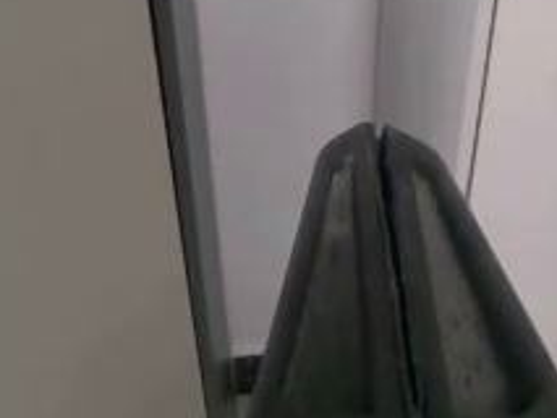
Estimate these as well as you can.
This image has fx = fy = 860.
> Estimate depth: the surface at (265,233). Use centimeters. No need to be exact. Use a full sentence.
Measured from the camera, the surface at (265,233) is 92 cm away.
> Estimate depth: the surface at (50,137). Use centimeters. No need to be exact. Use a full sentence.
Measured from the camera, the surface at (50,137) is 48 cm away.
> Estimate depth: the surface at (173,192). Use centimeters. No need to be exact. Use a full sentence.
Measured from the camera, the surface at (173,192) is 52 cm away.
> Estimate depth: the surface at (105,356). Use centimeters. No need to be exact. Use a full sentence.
Measured from the camera, the surface at (105,356) is 61 cm away.
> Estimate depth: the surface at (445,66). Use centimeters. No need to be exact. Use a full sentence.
Measured from the camera, the surface at (445,66) is 53 cm away.
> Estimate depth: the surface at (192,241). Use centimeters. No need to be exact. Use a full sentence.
Measured from the camera, the surface at (192,241) is 55 cm away.
